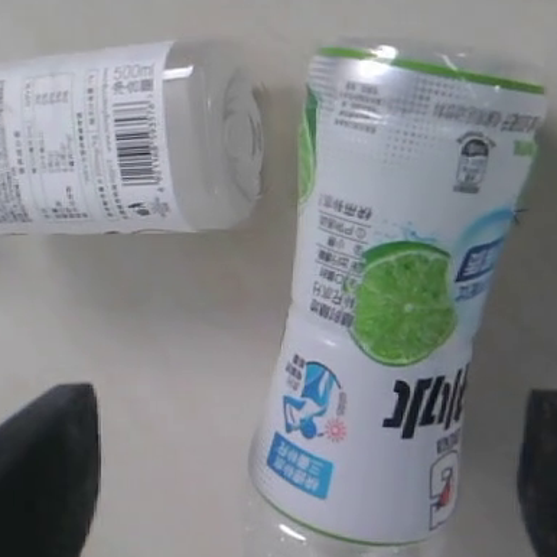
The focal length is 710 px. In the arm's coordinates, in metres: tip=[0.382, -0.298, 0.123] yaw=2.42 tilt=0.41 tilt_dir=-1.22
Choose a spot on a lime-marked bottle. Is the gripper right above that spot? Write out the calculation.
Lime-marked bottle: at (407, 310)
Going straight down, the gripper lands at: (421, 318)
Error right in the picture ≈ -0.004 m
Error up in the picture ≈ 0.002 m
Picture right, in the arm's axes = (cos(yaw), sin(yaw)) = (cos(2.42), sin(2.42)) = (-0.751, 0.661)
Picture up, in the arm's axes = (-sin(yaw), cos(yaw)) = (-0.661, -0.751)
Move = error right × picture right + error up × picture up = -0.004 × (-0.751, 0.661) + 0.002 × (-0.661, -0.751) = (0.002, -0.004) m
Target = tip + move = (0.382, -0.298) + (0.002, -0.004) = (0.384, -0.302) m
Length of the move = √(0.002² + (-0.004)²) = 0.004 m
Lined up (within 0.02 m)? 0.004 < 0.02, so yes
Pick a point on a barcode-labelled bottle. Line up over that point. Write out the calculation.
Barcode-labelled bottle: at (69, 137)
Going straight down, the gripper lands at: (421, 318)
Error right in the picture ≈ -0.111 m
Error up in the picture ≈ 0.047 m
Picture right, in the arm's axes = (cos(yaw), sin(yaw)) = (cos(2.42), sin(2.42)) = (-0.751, 0.661)
Picture up, in the arm's axes = (-sin(yaw), cos(yaw)) = (-0.661, -0.751)
Move = error right × picture right + error up × picture up = -0.111 × (-0.751, 0.661) + 0.047 × (-0.661, -0.751) = (0.052, -0.109) m
Target = tip + move = (0.382, -0.298) + (0.052, -0.109) = (0.434, -0.407) m
Length of the move = √(0.052² + (-0.109)²) = 0.121 m
Lined up already (within 0.02 m)? 0.121 ≥ 0.02, so no
